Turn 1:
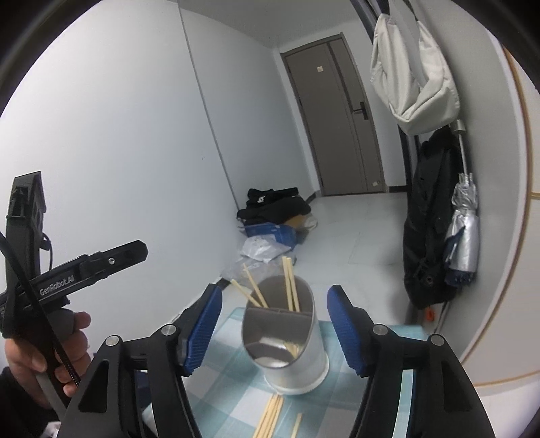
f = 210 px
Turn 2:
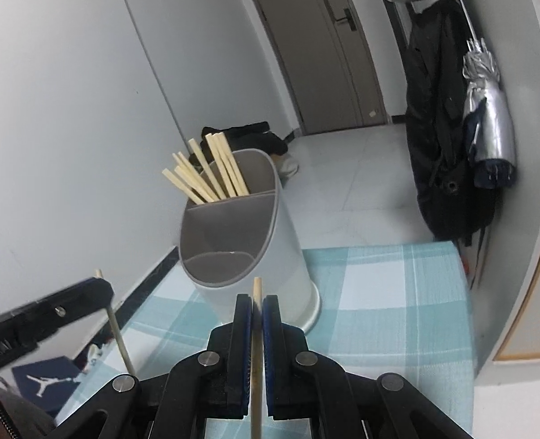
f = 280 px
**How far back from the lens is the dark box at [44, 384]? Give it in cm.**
About 54.6 centimeters.

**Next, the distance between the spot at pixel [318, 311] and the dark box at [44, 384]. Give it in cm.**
About 92.9 centimeters.

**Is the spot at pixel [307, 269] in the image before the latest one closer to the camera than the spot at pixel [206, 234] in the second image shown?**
No.

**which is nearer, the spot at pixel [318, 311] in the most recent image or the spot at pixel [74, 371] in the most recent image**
The spot at pixel [318, 311] in the most recent image.

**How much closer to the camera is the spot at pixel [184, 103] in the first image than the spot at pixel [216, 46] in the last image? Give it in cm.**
60.6 centimeters.

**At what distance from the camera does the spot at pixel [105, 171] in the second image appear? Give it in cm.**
About 101.5 centimeters.

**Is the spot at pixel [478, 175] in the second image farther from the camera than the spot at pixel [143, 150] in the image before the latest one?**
No.

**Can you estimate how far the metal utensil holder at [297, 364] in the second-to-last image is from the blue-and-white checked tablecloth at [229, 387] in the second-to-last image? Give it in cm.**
About 18.0 centimeters.

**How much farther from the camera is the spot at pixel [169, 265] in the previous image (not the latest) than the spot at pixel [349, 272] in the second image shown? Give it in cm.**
72.8 centimeters.

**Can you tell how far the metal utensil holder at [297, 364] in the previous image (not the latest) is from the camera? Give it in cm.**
About 22.7 centimeters.

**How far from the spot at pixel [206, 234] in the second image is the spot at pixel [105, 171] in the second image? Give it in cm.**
About 99.2 centimeters.

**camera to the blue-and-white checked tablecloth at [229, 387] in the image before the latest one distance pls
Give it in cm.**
About 30.1 centimeters.

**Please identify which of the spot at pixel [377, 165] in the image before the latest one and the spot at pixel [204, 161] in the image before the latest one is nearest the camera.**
The spot at pixel [204, 161] in the image before the latest one.

